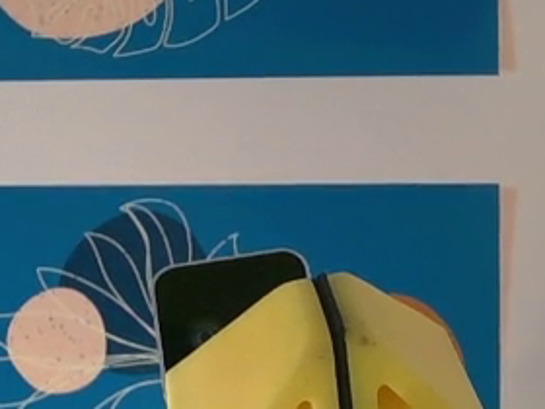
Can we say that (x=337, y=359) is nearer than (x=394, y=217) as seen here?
Yes

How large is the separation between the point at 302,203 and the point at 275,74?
0.133 meters

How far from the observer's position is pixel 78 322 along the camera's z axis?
78.7cm

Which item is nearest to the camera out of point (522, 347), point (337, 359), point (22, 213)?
point (337, 359)

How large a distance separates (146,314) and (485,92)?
15.71 inches

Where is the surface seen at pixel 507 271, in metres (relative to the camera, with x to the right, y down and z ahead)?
(0.225, 0.064, 0.707)

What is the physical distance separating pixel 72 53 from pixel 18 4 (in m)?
0.079

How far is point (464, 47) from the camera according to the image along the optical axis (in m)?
0.748

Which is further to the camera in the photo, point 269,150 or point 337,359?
point 269,150

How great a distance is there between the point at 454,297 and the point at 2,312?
0.452m

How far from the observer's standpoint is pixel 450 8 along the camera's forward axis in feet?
2.480

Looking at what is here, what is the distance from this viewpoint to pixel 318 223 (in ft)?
2.468

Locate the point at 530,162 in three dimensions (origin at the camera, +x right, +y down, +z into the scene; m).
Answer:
(0.250, -0.041, 0.717)

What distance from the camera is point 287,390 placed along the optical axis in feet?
0.334

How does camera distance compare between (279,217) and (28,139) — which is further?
(28,139)

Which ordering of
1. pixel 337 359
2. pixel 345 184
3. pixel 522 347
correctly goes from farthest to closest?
pixel 345 184 → pixel 522 347 → pixel 337 359

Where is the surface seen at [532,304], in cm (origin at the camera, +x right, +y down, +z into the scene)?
(24.7, 9.5, 69.7)

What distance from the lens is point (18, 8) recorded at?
0.846m

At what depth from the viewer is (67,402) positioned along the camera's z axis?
2.549ft

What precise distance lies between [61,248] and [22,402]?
157mm

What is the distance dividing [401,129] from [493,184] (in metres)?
0.104

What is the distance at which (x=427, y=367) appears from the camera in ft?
0.356

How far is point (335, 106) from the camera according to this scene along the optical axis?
2.512 ft
